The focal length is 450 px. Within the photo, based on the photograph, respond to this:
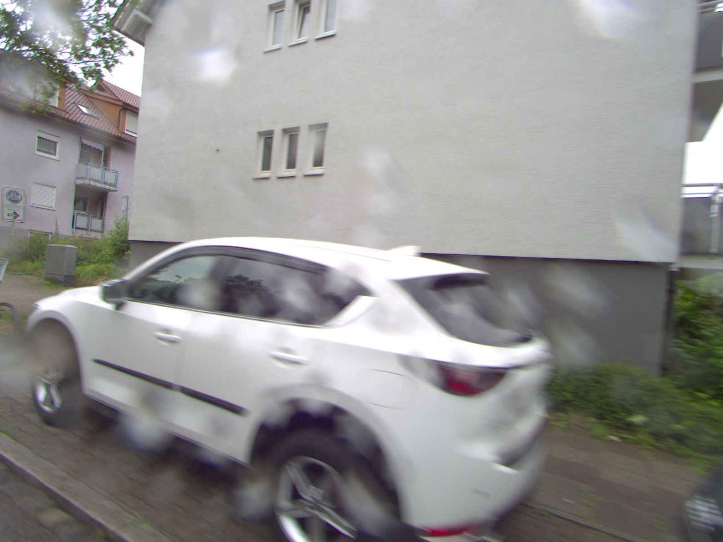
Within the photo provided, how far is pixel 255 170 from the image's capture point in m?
9.76

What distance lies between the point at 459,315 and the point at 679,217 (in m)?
5.51

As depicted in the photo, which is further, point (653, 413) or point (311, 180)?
point (311, 180)

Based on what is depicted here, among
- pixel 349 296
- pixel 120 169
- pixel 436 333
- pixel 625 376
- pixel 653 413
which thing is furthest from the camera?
pixel 120 169

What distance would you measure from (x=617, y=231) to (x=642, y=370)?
2062mm

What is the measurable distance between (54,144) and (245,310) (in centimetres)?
3085

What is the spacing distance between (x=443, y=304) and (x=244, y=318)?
1190mm

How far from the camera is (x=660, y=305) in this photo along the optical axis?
241 inches

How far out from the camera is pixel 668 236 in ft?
20.2

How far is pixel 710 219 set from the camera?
6664 mm

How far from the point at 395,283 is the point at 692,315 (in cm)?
994

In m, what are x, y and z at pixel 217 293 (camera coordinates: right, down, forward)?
(-0.94, 0.14, 2.86)

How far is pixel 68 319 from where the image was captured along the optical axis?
336 cm

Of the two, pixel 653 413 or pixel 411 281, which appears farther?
pixel 653 413

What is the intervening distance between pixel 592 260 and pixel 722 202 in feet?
6.52

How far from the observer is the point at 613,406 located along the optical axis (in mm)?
5232

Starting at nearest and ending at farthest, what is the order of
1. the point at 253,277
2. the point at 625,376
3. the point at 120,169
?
1. the point at 253,277
2. the point at 625,376
3. the point at 120,169

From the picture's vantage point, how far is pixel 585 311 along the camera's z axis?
6.57m

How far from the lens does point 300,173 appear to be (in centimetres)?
911

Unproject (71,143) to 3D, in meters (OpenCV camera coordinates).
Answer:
(-16.91, -7.14, 25.43)

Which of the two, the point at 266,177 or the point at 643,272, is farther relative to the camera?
the point at 266,177

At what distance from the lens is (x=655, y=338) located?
6.17 m

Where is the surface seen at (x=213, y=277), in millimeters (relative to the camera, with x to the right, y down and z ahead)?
(-960, 39, 2831)
